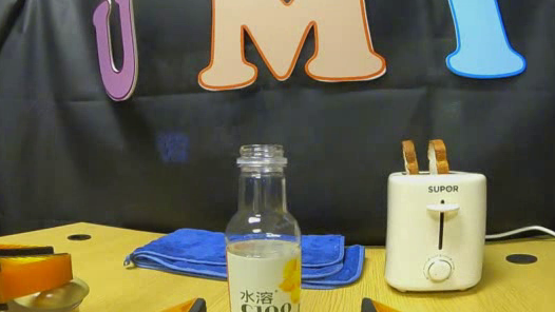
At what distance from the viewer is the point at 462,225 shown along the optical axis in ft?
1.090

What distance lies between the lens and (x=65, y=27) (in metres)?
0.859

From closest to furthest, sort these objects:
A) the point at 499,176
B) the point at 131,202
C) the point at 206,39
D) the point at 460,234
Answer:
the point at 460,234, the point at 499,176, the point at 206,39, the point at 131,202

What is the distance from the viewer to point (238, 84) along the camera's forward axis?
667mm

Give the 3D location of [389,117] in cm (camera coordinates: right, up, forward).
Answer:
(19.9, 7.8, 57.6)

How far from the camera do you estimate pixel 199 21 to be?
2.265 ft

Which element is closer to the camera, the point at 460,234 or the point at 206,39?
the point at 460,234

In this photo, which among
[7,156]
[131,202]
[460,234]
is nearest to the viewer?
[460,234]

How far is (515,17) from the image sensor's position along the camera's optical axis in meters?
0.470

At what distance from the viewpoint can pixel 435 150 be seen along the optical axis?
1.408ft

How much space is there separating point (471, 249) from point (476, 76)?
362mm

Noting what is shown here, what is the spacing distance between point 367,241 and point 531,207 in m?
0.329

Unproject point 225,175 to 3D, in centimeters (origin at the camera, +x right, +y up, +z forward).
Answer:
(-10.8, -4.6, 69.6)

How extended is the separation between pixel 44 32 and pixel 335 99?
103.4cm

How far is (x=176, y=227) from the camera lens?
755mm

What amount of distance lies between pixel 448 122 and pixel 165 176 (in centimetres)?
61.0

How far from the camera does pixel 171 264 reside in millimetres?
486

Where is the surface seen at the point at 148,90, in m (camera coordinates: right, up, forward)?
(-0.307, 0.177, 0.749)

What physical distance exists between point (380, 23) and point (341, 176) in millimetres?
336

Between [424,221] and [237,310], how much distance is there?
0.763 feet

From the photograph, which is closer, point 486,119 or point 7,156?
point 486,119

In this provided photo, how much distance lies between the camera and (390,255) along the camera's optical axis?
0.379 metres

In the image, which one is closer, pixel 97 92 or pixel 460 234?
pixel 460 234
